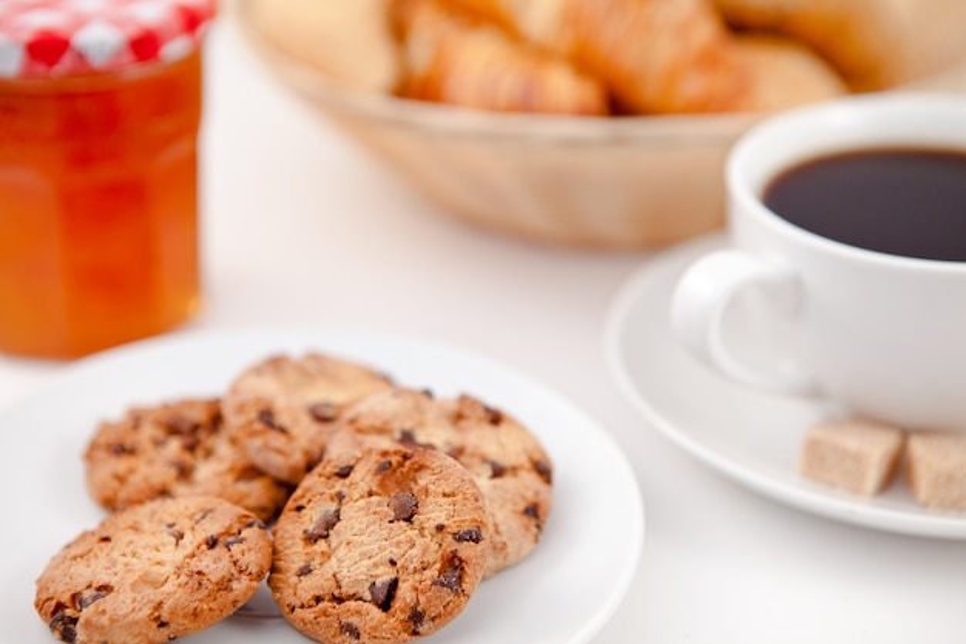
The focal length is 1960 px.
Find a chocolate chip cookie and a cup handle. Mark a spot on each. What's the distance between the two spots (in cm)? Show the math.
Chocolate chip cookie: pixel (474, 448), depth ≈ 45.8 cm
Cup handle: pixel (713, 305), depth ≈ 48.1 cm
Difference across the image ≈ 6.8 cm
Depth difference = 48.1 - 45.8 = 2.3 cm
Total distance = √(difference across the image² + depth difference²) = √(6.8² + 2.3²) = 7.2 cm
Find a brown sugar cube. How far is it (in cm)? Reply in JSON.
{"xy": [852, 454], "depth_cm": 46.8}
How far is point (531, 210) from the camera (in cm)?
58.3
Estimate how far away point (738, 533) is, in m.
0.481
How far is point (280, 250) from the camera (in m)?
0.621
